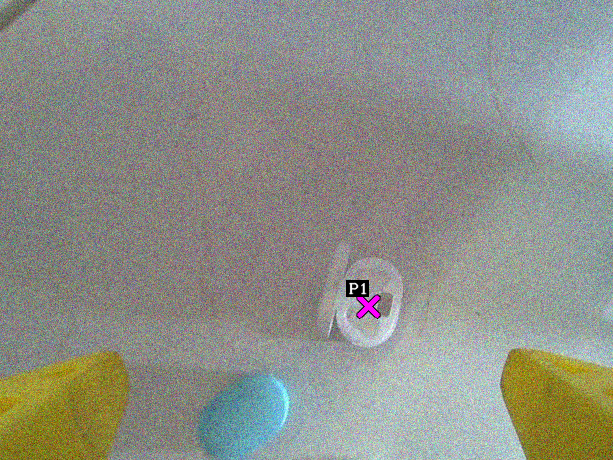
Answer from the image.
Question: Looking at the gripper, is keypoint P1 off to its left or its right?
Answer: Right.

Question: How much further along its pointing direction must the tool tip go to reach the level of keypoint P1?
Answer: 13.3 centimeters.

